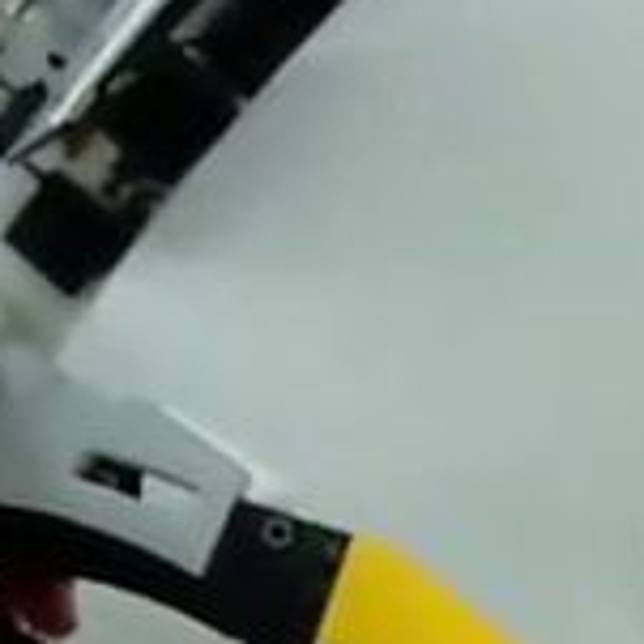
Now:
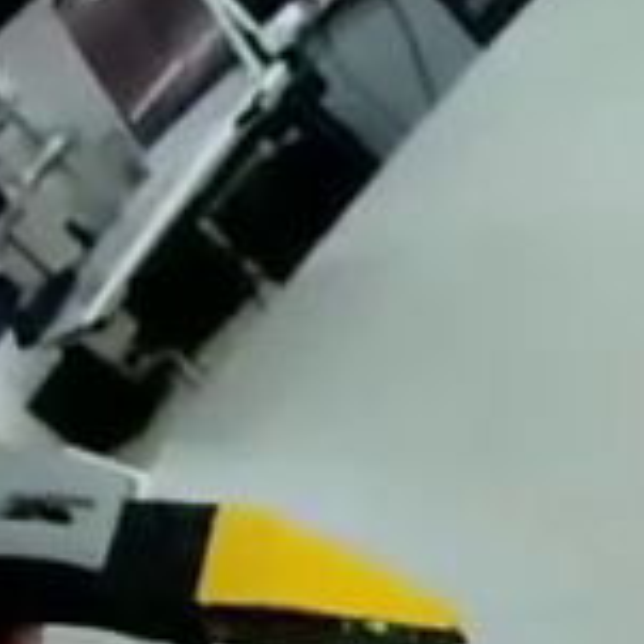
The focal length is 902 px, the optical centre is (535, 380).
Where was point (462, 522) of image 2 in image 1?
[439, 316]
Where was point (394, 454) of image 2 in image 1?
[370, 250]
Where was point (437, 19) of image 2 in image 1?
out of view
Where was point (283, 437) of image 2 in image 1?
[256, 239]
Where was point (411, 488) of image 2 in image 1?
[386, 283]
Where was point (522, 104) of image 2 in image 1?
out of view
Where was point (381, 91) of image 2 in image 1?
out of view
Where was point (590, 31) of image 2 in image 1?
out of view
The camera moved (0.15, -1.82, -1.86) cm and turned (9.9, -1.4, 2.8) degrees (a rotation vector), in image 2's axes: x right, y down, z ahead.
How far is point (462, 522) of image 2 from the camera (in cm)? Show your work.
Match in image 1: (439, 316)
Lens distortion: small
With the camera's turn undone = (439, 316) rotated by (-9.9, 1.4, -2.8) degrees = (462, 476)
Disparity in y = 476 - 522 = -46 px
Pixels from centre = 476 - 380 = 96 px
Depth = (focal length * move down - pixels from centre * move ahead) / disparity = (902 * (-1.82) - 96 * (-1.86)) / (-46) = (-1641.64 - (-178.56)) / (-46) = -1463.08 / (-46) = 31.8 cm
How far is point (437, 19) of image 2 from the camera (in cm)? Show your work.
Match in image 1: out of view, so can't triangulate
Depth by eye: about 210.1 cm
